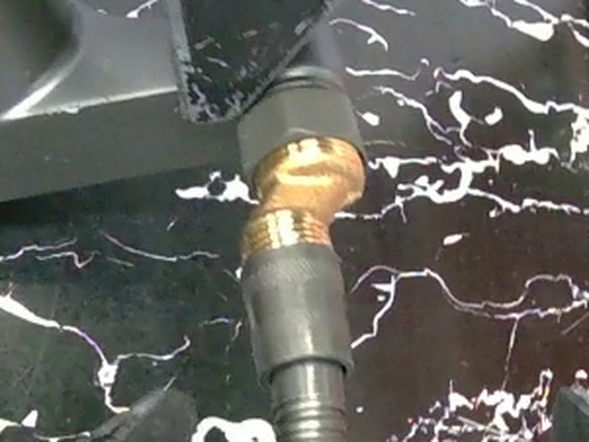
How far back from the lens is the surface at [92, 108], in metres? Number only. 0.181
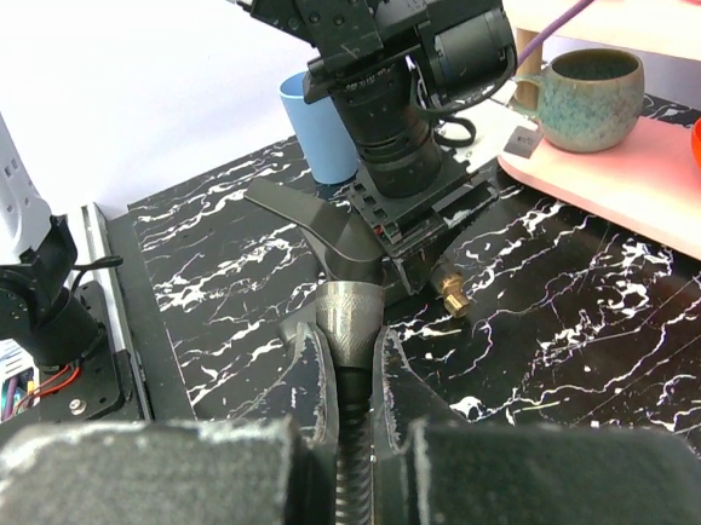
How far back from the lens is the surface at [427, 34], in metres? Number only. 0.280
